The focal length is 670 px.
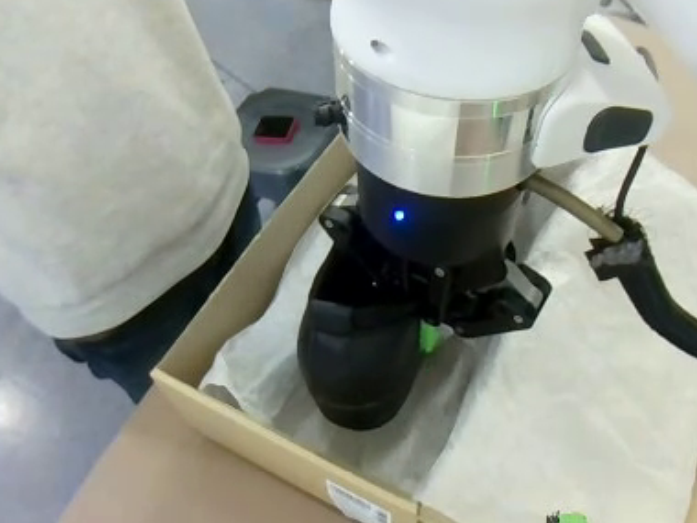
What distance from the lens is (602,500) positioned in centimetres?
42.1

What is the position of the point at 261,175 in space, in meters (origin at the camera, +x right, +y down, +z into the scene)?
(-0.185, -0.185, 1.405)

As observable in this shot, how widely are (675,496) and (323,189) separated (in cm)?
38.7

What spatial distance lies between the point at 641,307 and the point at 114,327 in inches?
24.50

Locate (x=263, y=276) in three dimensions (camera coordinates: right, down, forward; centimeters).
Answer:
(-7.0, 1.1, 54.5)

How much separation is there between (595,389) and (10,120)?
0.523 m

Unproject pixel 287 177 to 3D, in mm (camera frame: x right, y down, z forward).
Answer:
(-129, -179, 1394)

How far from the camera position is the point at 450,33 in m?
0.187

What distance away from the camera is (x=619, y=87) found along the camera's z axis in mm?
234

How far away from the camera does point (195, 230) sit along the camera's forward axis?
0.761 m

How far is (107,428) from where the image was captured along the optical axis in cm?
159.9

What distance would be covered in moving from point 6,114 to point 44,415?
135.4cm

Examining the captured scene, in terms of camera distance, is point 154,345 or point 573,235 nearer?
point 573,235

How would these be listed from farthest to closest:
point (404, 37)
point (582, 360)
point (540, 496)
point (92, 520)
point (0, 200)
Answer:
point (0, 200) > point (92, 520) > point (582, 360) > point (540, 496) > point (404, 37)

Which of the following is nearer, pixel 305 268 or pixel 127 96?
pixel 305 268

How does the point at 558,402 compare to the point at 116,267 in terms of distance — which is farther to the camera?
the point at 116,267

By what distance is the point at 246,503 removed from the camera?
0.508 meters

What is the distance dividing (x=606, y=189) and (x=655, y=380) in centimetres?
15.2

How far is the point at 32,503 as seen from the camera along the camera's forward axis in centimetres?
149.9

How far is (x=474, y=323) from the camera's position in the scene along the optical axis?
344 millimetres

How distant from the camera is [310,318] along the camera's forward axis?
14.38 inches

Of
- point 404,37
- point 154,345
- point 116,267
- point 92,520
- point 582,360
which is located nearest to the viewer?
point 404,37

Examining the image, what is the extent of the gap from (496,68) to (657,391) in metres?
0.365
